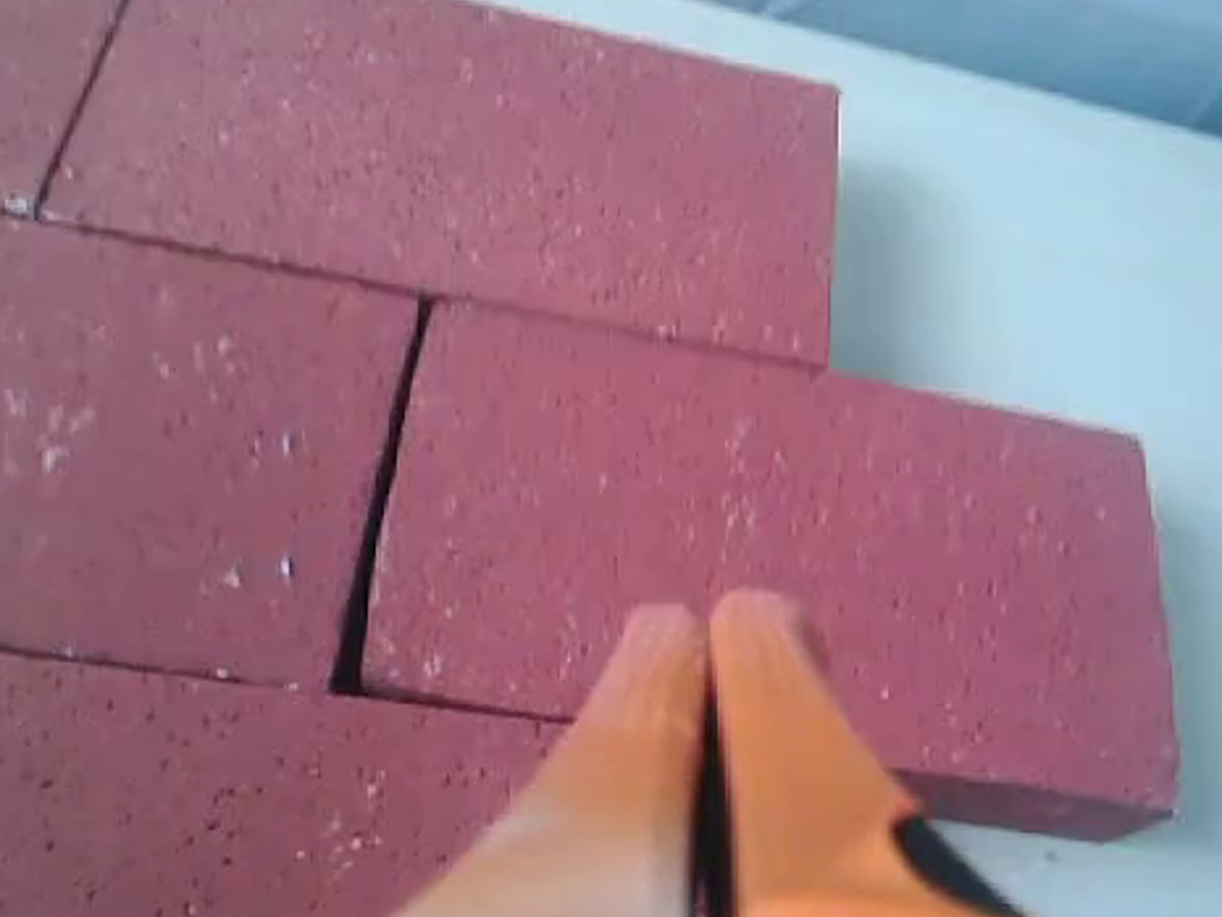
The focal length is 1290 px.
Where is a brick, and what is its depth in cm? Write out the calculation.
Position in the image: (295, 114)
Endpoints: (100, 74), (832, 219)
Apparent size = √((832 - 100)² + (219 - 74)²) = 746 px
Real size ≈ 23.4 cm
Distance = focal length · real size / apparent size = 1290 · 23.4 / 746 = 40.5 cm
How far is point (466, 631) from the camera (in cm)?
34.7
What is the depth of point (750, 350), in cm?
40.9
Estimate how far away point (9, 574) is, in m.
0.33
